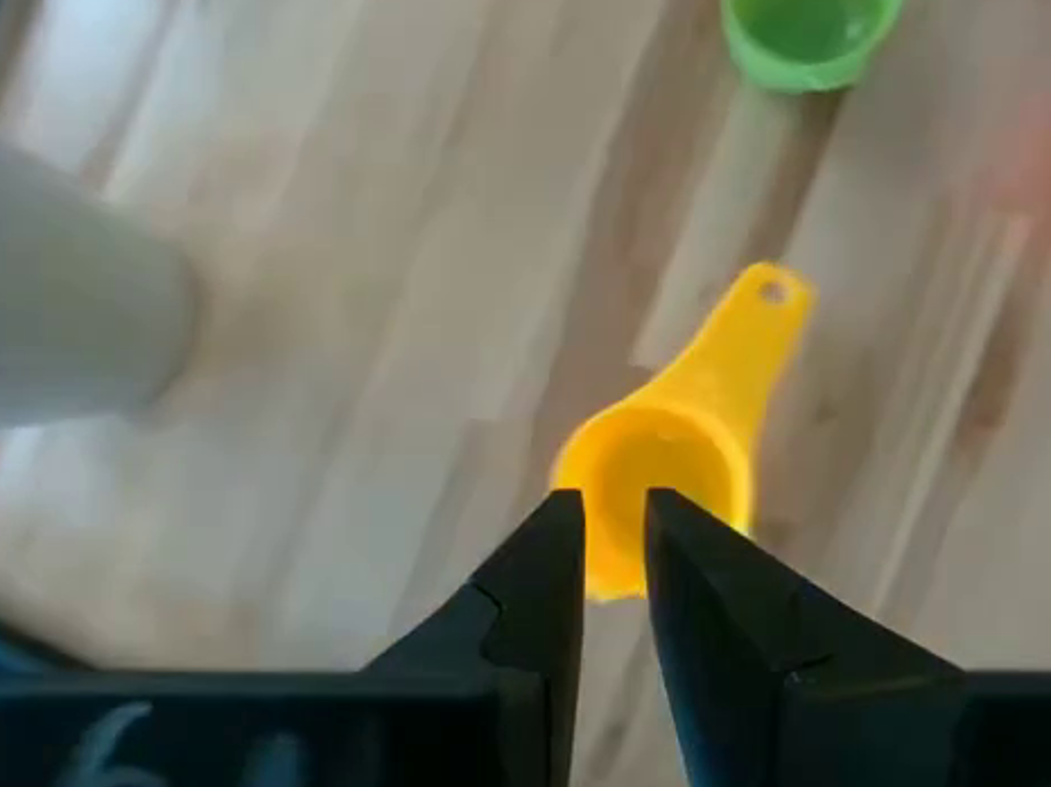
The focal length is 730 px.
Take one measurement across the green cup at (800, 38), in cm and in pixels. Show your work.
Physical size ≈ 5.8 cm
Edge pixels: (728, 38), (882, 38)
Size in the image = 882 - 728 = 154 px
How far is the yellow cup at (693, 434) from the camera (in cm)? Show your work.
Physical size ≈ 5.7 cm
Edge pixels: (647, 385), (754, 499)
Size in the image = √((754 - 647)² + (499 - 385)²) = 156 px
Distance = focal length × physical size / size in the image = 730 × 5.7 / 156 = 26.7 cm
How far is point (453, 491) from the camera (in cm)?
32.4
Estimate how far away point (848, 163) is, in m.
0.309
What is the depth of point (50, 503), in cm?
34.8
